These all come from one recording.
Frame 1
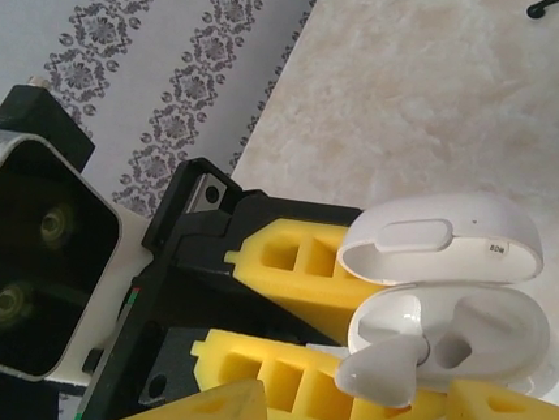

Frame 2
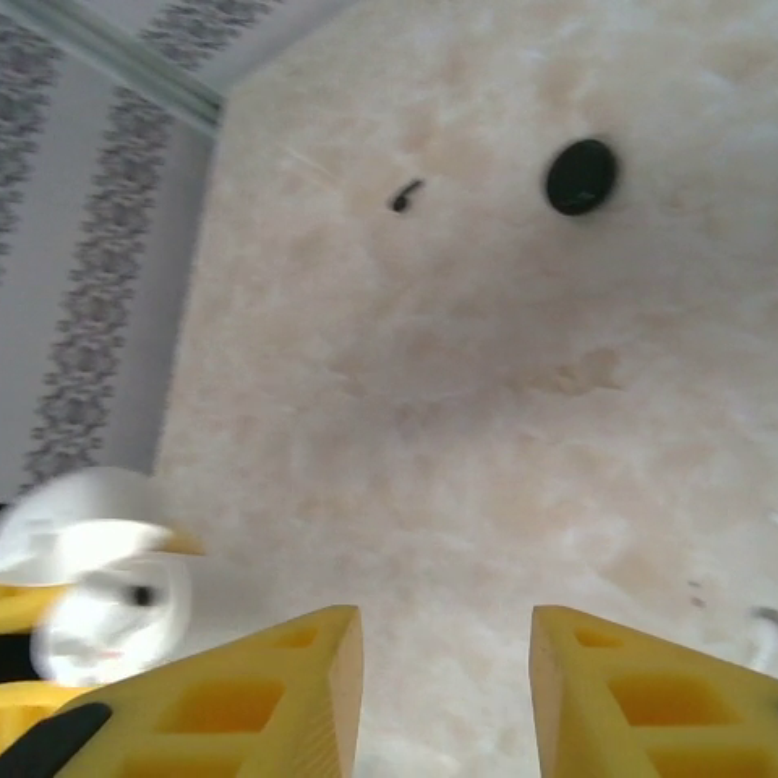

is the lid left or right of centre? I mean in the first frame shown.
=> Right
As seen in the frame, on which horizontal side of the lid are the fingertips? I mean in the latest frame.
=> Right
